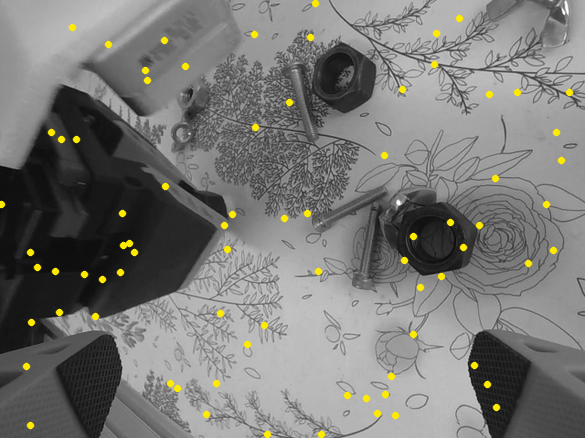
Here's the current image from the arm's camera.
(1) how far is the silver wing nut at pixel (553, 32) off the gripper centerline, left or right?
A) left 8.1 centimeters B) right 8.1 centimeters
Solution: B
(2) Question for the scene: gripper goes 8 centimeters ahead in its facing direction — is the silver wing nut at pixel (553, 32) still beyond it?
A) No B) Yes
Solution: A
